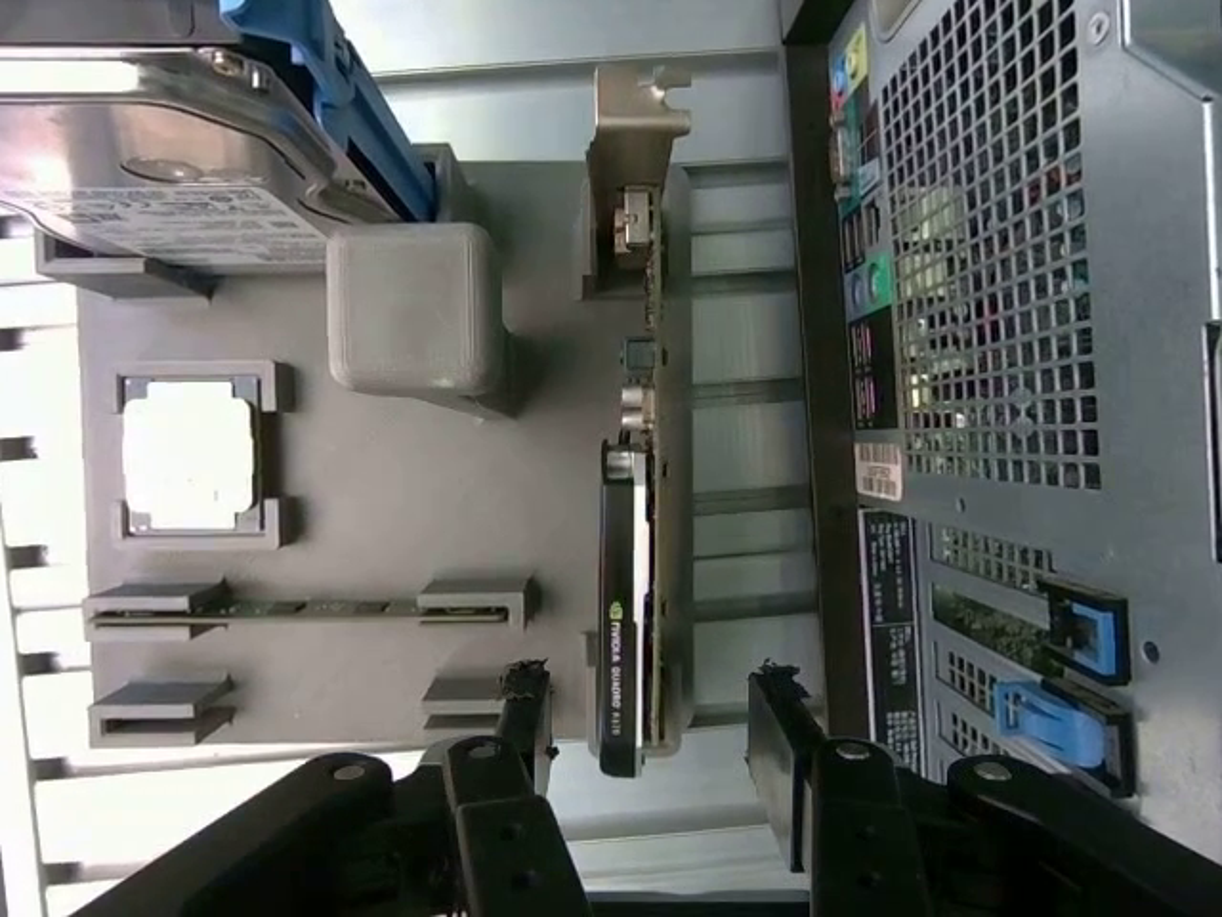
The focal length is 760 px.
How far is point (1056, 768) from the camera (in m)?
0.15
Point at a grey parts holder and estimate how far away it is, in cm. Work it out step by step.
Position in the image: (413, 291)
Endpoints: (327, 319), (501, 319)
Size in the image = 501 - 327 = 174 px
Physical size ≈ 3.0 cm
Depth = focal length × physical size / size in the image = 760 × 3.0 / 174 = 13.1 cm
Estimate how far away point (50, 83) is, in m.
0.12
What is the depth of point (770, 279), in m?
0.28
